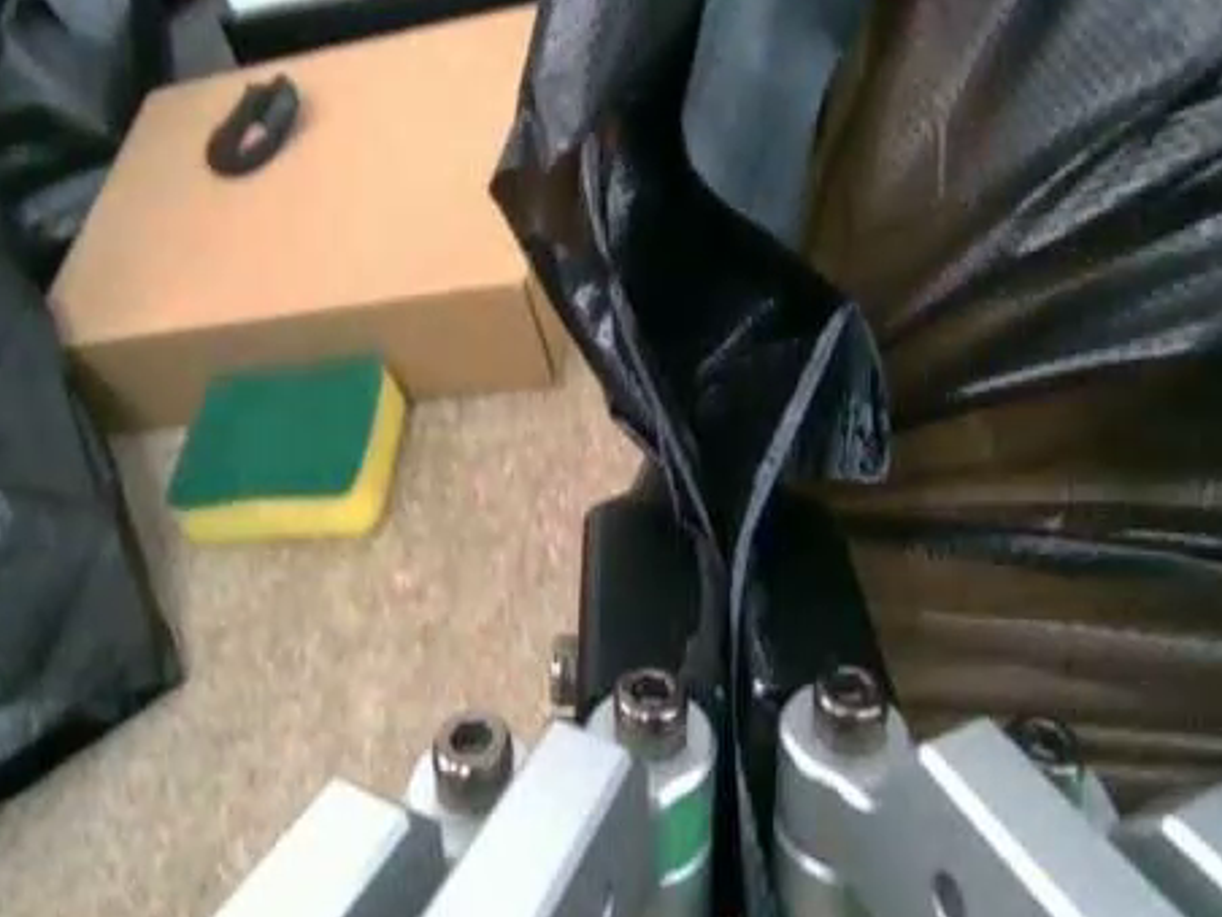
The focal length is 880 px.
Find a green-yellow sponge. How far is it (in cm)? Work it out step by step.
Position in the image: (290, 442)
Opposite edges: (180, 455), (401, 444)
Span in the image = √((401 - 180)² + (455 - 444)²) = 221 px
Real span ≈ 11.7 cm
Depth = focal length × real span / span in the image = 880 × 11.7 / 221 = 46.6 cm
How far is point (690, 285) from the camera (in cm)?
12.2
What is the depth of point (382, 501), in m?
0.423
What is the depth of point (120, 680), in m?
0.391
